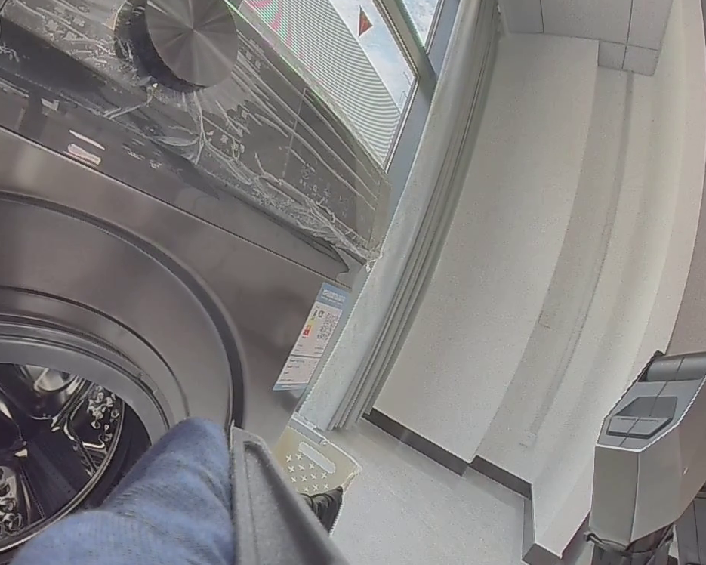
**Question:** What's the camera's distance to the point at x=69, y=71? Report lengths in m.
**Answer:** I'd say 0.11 metres.

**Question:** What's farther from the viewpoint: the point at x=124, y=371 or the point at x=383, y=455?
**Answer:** Looks like the point at x=383, y=455.

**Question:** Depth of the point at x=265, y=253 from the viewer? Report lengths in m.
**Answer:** I'd say 0.27 metres.

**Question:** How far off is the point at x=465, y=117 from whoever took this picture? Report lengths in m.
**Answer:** Close to 2.26 metres.

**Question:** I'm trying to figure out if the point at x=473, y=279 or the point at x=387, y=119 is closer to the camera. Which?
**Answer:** Closer: the point at x=387, y=119

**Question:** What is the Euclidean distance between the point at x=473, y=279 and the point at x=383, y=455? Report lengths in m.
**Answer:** About 1.12 metres apart.

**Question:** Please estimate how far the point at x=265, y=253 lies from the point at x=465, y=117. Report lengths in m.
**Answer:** Around 2.32 metres.

